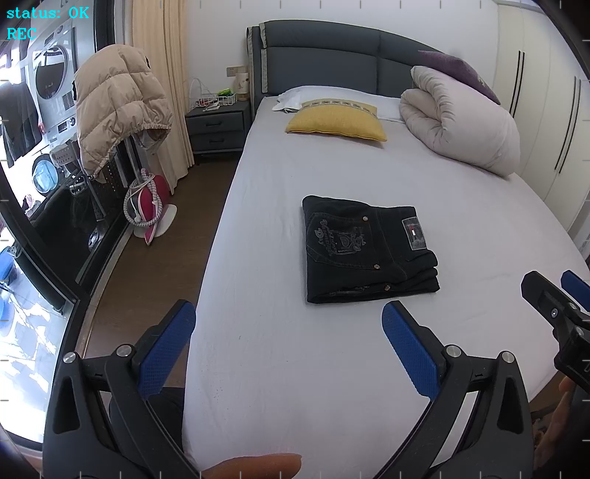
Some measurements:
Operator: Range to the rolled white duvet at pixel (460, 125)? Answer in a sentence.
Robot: Its depth is about 72.2 centimeters.
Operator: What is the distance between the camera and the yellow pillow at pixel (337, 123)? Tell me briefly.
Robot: 86.0 centimeters.
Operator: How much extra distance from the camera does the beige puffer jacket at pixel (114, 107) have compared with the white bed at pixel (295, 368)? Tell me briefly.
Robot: 37.7 centimeters, approximately.
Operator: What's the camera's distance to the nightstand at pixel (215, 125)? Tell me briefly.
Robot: Estimated at 152.4 centimeters.
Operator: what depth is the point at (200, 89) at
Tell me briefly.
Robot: Estimated at 159.9 centimeters.
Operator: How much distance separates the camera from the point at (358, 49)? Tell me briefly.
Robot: 129.8 centimeters or so.
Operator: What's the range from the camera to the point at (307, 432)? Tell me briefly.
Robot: Depth: 22.0 centimeters.
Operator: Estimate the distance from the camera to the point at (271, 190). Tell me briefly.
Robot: 59.9 centimeters, roughly.
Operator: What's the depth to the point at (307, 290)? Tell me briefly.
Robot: 37.1 centimeters, roughly.
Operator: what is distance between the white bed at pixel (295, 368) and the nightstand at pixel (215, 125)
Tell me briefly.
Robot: Straight line: 170.9 centimeters.
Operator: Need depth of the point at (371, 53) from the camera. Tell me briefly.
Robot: 131.0 centimeters from the camera.
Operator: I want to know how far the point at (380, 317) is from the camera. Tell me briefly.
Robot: Approximately 34.6 centimeters.
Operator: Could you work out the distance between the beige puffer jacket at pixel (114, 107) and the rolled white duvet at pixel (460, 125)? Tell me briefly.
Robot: Just about 155.8 centimeters.
